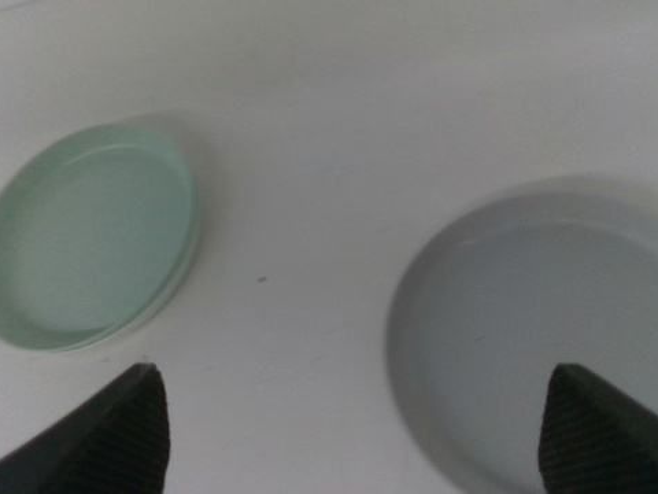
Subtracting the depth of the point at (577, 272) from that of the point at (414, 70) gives 0.10 m.
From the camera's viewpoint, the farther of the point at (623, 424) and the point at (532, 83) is the point at (532, 83).
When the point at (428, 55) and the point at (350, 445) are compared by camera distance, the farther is the point at (428, 55).
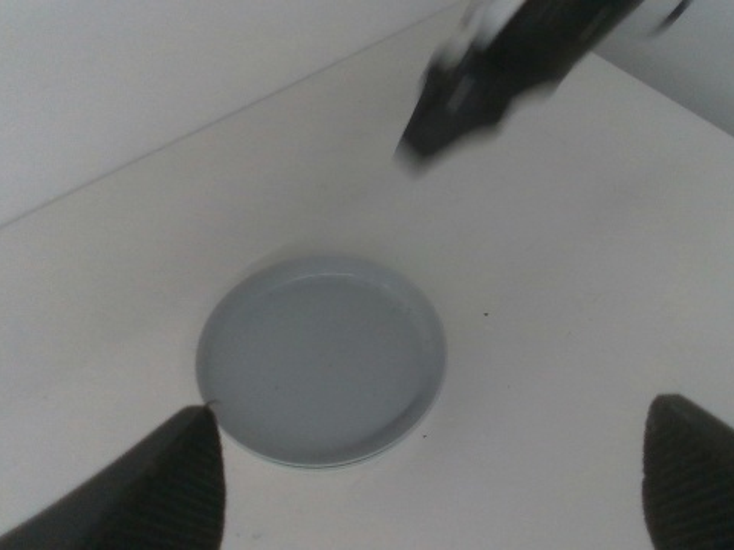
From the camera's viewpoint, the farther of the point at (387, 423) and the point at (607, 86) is the point at (607, 86).
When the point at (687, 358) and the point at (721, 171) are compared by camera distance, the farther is the point at (721, 171).
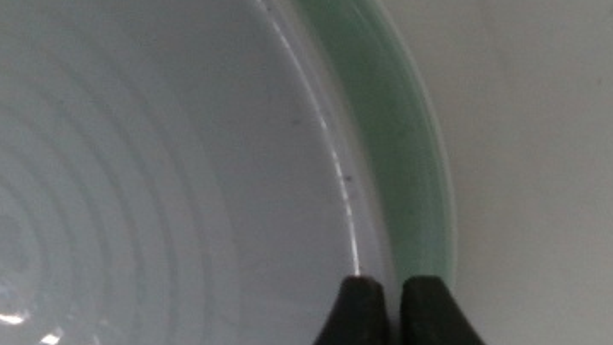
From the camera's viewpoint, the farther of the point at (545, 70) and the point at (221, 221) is the point at (545, 70).
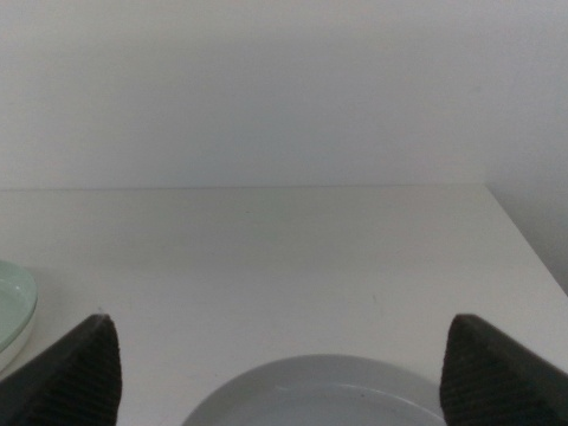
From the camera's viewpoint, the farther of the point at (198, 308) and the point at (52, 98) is the point at (52, 98).
